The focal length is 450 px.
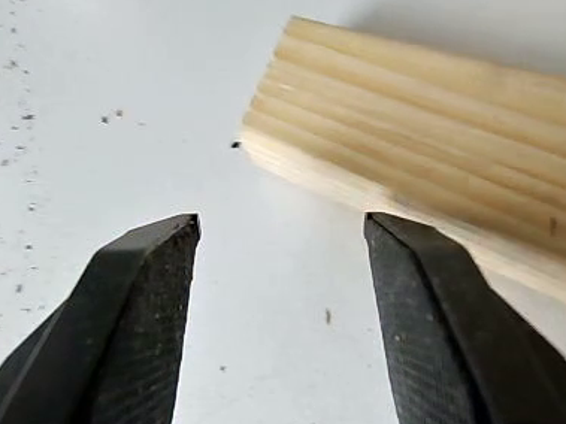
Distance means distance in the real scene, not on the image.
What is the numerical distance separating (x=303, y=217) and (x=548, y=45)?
80mm

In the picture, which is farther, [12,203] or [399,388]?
[12,203]

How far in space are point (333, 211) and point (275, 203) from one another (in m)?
0.017

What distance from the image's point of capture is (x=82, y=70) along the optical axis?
174mm

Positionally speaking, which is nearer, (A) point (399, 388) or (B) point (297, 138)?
(A) point (399, 388)

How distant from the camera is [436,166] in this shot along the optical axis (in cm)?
11.0

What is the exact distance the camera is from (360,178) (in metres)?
0.115

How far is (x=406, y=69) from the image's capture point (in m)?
0.122

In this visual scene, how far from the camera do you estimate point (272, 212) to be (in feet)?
0.419

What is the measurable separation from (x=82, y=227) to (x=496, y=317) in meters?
0.128

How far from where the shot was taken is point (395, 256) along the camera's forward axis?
0.081 m

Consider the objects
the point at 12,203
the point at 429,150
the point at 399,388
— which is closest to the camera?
the point at 399,388

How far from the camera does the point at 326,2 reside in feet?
0.491

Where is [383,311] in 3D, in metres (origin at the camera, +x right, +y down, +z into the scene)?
(0.020, 0.020, 0.092)

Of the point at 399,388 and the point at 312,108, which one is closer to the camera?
the point at 399,388

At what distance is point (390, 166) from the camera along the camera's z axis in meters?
0.114

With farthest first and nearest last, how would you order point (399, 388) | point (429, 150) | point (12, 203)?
1. point (12, 203)
2. point (429, 150)
3. point (399, 388)

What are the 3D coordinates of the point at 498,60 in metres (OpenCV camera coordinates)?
(0.059, -0.042, 0.125)

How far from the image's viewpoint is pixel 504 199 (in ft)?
0.338

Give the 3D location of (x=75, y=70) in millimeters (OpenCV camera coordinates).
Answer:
(-83, -56, 176)

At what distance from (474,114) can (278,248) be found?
0.059 m

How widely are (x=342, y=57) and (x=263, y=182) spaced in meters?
0.043

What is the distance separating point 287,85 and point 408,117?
37 mm
